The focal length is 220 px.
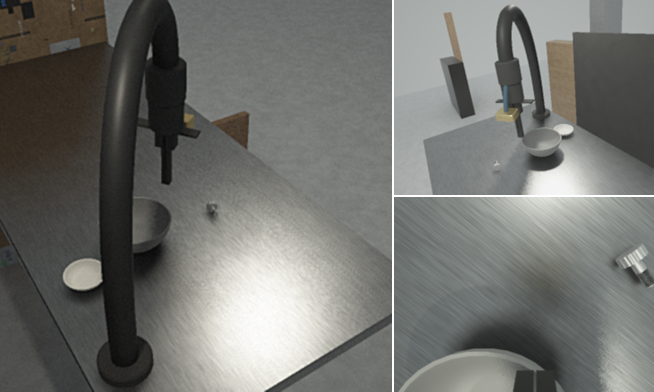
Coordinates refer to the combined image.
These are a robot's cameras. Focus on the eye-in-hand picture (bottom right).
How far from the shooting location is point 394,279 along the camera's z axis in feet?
0.689

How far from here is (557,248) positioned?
0.633 ft

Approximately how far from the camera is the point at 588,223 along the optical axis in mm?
188

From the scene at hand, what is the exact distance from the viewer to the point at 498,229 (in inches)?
7.70

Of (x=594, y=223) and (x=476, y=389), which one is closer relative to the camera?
(x=594, y=223)

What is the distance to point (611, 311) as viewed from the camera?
0.641 feet

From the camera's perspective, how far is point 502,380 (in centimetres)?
20.9

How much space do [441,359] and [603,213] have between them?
17.2 centimetres

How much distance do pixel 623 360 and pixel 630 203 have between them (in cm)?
14.0

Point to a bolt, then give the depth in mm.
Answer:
(636, 263), 172 mm

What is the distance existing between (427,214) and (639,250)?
17.9 cm

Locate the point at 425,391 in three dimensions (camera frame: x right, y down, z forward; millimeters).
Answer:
(-81, 80, 189)

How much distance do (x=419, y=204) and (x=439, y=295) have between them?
8.1 cm

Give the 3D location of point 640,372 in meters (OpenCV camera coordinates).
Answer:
(0.109, 0.072, 0.200)

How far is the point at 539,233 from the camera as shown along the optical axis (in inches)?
7.58

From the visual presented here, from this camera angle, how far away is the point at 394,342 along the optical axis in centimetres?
21.8
